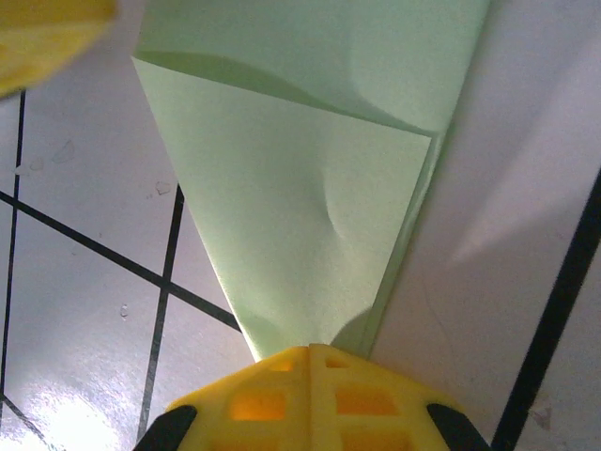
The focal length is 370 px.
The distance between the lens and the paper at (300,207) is nine centimetres.
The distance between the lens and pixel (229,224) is ten centimetres.
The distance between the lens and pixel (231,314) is eleven centimetres.
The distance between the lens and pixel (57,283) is fifteen centimetres.
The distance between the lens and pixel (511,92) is seven centimetres.
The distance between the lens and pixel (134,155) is twelve centimetres.
